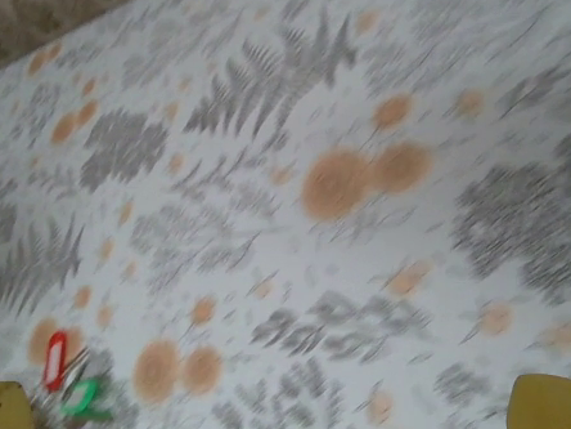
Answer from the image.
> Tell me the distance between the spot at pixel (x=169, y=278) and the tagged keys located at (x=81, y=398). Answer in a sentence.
The actual distance between the spot at pixel (x=169, y=278) and the tagged keys located at (x=81, y=398) is close to 11 cm.
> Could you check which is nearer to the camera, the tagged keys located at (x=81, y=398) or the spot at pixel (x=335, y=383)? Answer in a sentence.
Of the tagged keys located at (x=81, y=398) and the spot at pixel (x=335, y=383), nearest the camera position is the spot at pixel (x=335, y=383).
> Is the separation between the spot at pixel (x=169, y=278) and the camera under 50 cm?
Yep
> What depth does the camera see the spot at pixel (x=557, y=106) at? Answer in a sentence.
The photo places the spot at pixel (x=557, y=106) at a depth of 25 cm.
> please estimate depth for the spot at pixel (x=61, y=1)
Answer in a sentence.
In camera coordinates, the spot at pixel (x=61, y=1) has a depth of 63 cm.
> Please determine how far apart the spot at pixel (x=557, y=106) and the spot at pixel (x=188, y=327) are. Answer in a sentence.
distance from the spot at pixel (x=557, y=106) to the spot at pixel (x=188, y=327) is roughly 25 cm
